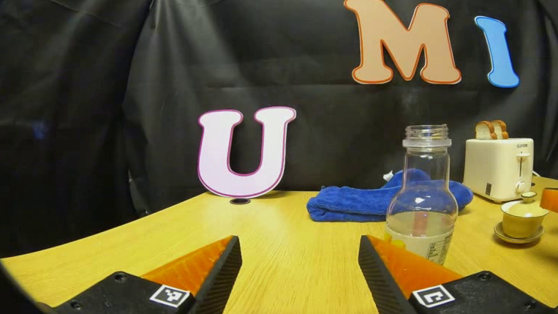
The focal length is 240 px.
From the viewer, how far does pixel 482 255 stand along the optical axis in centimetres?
19.1

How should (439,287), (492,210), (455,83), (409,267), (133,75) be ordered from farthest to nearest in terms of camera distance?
(133,75) > (455,83) > (492,210) > (409,267) > (439,287)

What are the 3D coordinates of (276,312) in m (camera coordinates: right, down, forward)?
(-0.007, 0.164, 0.173)

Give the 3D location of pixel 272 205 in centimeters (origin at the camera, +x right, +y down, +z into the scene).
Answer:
(-1.7, 13.4, 56.0)

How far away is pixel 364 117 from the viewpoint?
61.1 centimetres

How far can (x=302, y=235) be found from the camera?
37.1cm

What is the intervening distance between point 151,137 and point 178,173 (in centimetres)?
16.1

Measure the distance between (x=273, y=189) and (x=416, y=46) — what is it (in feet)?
2.184

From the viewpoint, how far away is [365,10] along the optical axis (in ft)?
1.781

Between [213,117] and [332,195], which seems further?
[213,117]

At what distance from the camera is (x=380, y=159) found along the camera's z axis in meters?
0.624

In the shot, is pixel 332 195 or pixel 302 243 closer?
pixel 302 243

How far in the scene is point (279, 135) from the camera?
2.115 feet

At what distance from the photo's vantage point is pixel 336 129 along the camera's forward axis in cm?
63.1

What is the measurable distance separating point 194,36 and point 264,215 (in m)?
0.660

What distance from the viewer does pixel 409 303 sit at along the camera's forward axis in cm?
6.5

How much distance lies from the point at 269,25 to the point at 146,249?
70.9cm

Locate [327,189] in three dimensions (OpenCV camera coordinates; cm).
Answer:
(11.8, 9.4, 56.5)

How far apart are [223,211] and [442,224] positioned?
0.453 m

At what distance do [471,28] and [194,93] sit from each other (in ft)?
3.137

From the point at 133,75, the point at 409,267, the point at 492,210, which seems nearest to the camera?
the point at 409,267

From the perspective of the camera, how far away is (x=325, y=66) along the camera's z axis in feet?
1.989
